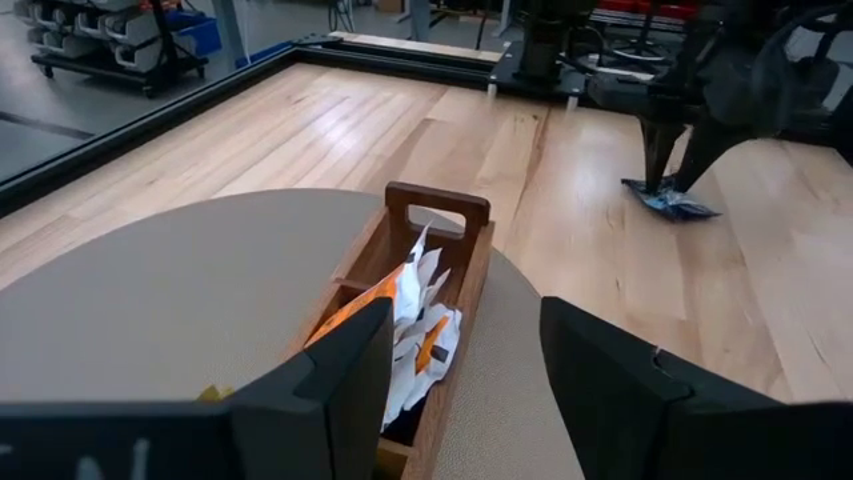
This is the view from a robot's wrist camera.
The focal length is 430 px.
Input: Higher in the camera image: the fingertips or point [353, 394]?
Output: The fingertips are higher in the camera image.
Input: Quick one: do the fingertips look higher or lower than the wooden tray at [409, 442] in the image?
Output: In the image, the fingertips appear higher than the wooden tray at [409, 442].
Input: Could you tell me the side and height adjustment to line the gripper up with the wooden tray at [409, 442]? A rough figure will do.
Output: Roughly 0.02 m to the left and 0.08 m down.
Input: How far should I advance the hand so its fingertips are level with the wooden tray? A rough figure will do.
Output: Still 0.04 m.
